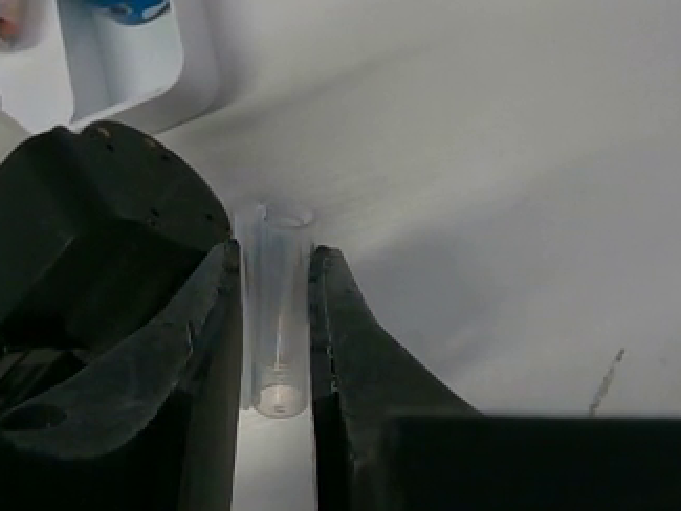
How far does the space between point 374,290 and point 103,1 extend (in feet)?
0.736

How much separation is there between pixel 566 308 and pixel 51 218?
25.4 centimetres

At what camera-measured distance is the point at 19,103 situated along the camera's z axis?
0.514 meters

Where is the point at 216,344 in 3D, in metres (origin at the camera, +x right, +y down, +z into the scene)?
(-0.015, 0.011, 0.103)

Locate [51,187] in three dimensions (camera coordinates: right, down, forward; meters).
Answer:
(-0.076, -0.018, 0.212)

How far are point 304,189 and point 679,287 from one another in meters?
0.189

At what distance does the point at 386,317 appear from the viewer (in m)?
0.418

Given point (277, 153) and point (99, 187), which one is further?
point (277, 153)

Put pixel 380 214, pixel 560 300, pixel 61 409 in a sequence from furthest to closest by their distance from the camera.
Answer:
pixel 380 214 > pixel 560 300 > pixel 61 409

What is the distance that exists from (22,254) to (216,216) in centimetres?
5.9

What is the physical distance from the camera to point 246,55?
0.461 meters

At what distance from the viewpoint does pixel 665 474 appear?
0.034m

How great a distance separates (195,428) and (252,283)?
6.7cm

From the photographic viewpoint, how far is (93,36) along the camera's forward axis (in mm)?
489

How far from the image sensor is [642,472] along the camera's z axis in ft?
0.113

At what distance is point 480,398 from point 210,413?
0.314m

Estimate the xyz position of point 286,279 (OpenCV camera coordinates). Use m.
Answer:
(-0.010, 0.004, 0.153)

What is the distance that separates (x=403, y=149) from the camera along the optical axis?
1.386 feet

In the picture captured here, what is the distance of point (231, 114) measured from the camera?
46.1 cm

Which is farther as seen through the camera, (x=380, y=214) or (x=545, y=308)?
(x=380, y=214)

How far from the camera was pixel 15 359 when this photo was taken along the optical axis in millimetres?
222

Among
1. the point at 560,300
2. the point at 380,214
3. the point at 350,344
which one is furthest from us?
the point at 380,214

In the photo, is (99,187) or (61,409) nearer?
(61,409)
